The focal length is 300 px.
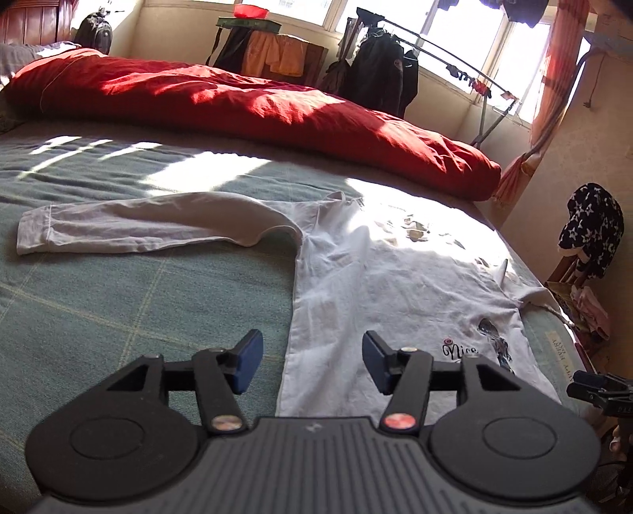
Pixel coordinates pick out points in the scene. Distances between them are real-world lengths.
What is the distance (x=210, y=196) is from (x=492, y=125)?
103.06 inches

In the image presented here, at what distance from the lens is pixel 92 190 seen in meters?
0.364

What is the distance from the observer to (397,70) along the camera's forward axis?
1339mm

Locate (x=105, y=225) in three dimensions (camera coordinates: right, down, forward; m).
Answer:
(-0.267, -0.054, 0.306)

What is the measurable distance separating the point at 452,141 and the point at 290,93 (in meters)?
0.674

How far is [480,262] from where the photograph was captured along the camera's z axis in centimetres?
58.3

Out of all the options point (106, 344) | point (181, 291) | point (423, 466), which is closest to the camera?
point (423, 466)

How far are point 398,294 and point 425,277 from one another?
0.082 m

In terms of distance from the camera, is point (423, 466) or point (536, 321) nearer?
point (423, 466)

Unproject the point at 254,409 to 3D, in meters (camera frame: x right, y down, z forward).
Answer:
(-0.048, 0.116, 0.220)

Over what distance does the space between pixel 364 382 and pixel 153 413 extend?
24.5 cm

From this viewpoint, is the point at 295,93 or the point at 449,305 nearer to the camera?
the point at 449,305

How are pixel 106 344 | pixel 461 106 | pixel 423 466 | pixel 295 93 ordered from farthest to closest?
1. pixel 461 106
2. pixel 295 93
3. pixel 106 344
4. pixel 423 466

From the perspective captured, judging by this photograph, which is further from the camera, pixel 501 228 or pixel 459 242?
pixel 501 228

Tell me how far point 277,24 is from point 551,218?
6.808 feet

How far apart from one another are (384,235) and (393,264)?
0.083 meters

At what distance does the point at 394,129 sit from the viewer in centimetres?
86.1

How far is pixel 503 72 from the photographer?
6.501 feet

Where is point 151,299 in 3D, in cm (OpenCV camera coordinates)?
(-16.4, 3.3, 26.6)

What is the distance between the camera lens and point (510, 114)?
1.853 metres

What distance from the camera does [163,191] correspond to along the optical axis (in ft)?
1.398

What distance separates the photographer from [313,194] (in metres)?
0.567

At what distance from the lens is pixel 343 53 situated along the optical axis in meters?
1.590
